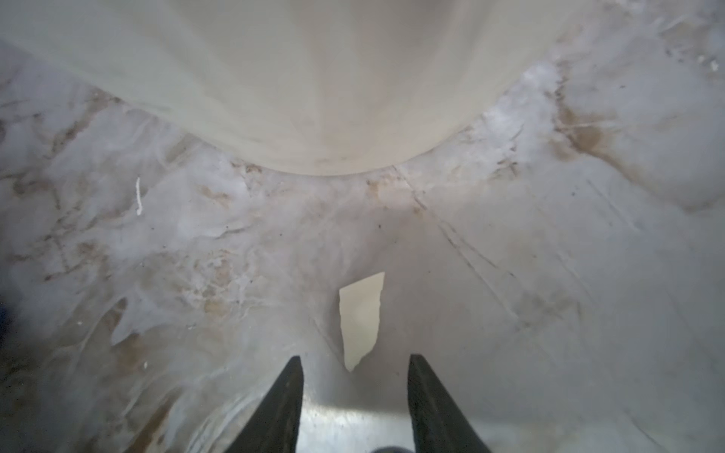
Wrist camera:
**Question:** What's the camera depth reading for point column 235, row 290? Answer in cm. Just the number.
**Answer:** 12.0

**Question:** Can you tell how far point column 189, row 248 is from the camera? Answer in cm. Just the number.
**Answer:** 12.3

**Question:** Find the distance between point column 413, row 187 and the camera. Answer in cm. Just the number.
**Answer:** 11.8

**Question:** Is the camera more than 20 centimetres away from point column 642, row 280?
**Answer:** No

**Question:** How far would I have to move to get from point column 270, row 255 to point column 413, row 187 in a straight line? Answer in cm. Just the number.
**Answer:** 7.4

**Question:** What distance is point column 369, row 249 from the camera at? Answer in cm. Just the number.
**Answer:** 11.7

